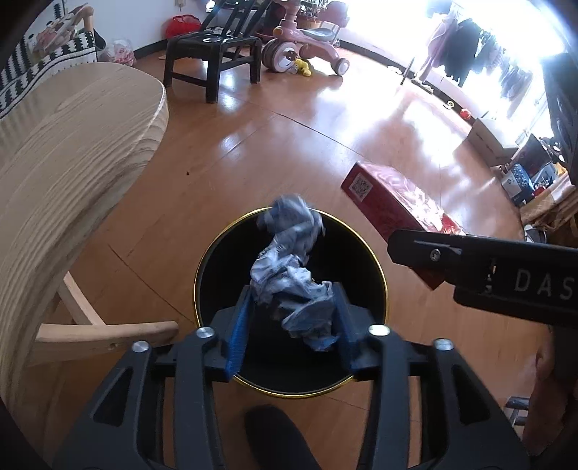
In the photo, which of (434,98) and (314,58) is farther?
(434,98)

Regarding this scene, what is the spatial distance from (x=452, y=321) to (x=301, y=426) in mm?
554

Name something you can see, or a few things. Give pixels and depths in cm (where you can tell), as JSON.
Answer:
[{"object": "carton", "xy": [394, 206], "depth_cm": 11.9}, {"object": "light wooden table", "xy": [72, 163]}, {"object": "pink ride-on toy", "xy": [303, 40]}, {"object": "crumpled grey paper", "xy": [289, 260], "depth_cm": 11.2}, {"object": "black stool", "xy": [213, 47]}]

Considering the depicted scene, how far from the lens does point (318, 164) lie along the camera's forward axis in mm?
731

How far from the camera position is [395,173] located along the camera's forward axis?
0.14 m

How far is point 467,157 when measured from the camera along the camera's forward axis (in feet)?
3.93

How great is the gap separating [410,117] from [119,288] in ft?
5.73

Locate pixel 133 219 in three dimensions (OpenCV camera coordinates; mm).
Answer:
(-432, -43, 507)

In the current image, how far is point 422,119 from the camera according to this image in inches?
50.24

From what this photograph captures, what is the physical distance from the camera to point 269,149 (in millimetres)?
721

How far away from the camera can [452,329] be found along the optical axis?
52.6 centimetres

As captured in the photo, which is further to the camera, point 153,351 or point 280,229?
point 280,229

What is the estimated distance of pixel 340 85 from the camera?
1.19 metres

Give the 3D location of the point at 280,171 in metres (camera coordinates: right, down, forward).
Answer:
(-0.027, -0.197, 0.681)

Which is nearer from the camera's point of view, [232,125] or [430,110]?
[232,125]

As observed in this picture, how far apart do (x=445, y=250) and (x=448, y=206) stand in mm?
980

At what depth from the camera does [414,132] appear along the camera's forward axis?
1094 mm

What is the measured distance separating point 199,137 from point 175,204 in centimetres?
29.8
